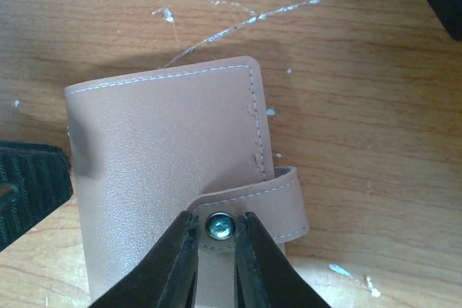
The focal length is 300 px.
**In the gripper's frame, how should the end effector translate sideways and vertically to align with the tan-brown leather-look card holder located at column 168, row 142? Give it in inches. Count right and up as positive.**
-0.7, 0.8

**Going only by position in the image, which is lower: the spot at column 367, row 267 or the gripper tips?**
the spot at column 367, row 267

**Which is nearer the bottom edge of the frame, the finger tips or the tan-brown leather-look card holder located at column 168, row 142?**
the finger tips

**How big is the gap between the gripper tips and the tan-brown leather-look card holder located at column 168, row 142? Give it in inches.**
1.2

